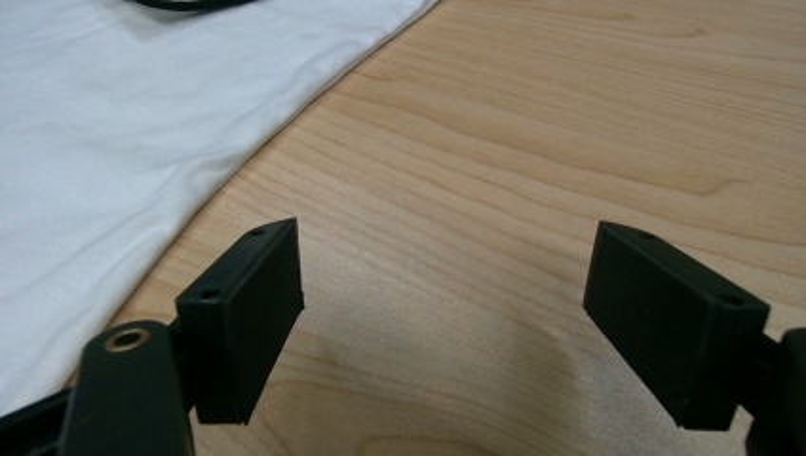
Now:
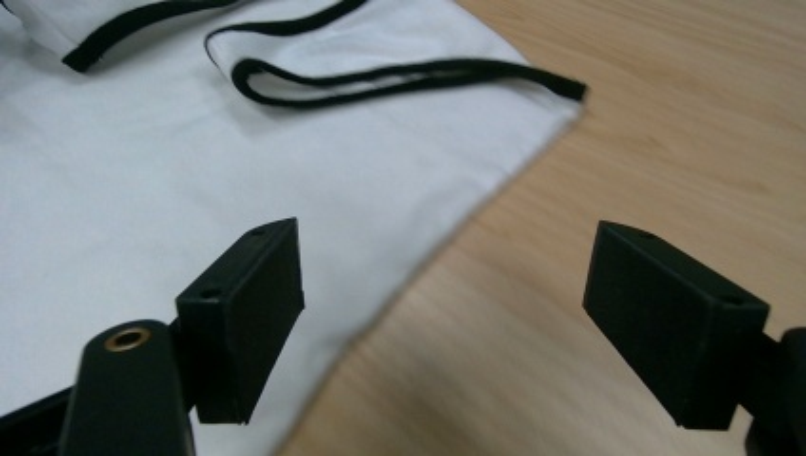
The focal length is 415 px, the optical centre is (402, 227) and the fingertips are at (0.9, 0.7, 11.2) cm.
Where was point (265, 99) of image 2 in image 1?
[165, 5]
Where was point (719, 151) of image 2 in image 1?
out of view
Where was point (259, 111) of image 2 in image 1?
[153, 19]
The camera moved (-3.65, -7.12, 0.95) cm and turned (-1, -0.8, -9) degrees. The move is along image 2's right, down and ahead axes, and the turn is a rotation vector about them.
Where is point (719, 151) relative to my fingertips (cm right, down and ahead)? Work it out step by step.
In image 1: out of view, so can't triangulate
Estimated depth ≈ 20.3 cm
Right of the camera ≈ 15.7 cm
Down from the camera ≈ -3.8 cm
Offset = (right, down, depth) - fingertips = (15.7, -3.8, 20.3) - (0.9, 0.7, 11.2) = (14.8, -4.5, 9.1) cm
If I closed now, would that point be between the fingertips? no
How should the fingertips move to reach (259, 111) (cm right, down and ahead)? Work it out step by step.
In image 1: (153, 19)
Lens distortion: small
Corrected for the turn = (153, 19) rotated by (1, 0.8, 9) degrees = (195, -25)
Shift in y = -25 - 111 = -136 px
Pixels from centre = -25 - 227 = -252 px
Depth = (focal length × move down - pixels from centre × move ahead) / shift = (415 × (-7.12) - (-252) × 0.95) / (-136) = (-2954.8 - (-239.4)) / (-136) = -2715.4 / (-136) = 20.0 cm
Right of the camera = (x - centre x) × depth / focal length = (259 - 402) × 20.0 / 415 = -6.9 cm
Down from the camera = (y - centre y) × depth / focal length = (111 - 227) × 20.0 / 415 = -5.6 cm
Offset = (right, down, depth) - fingertips = (-6.9, -5.6, 20.0) - (0.9, 0.7, 11.2) = (-7.8, -6.3, 8.8) cm
If I closed now, would that point be between the fingertips? no
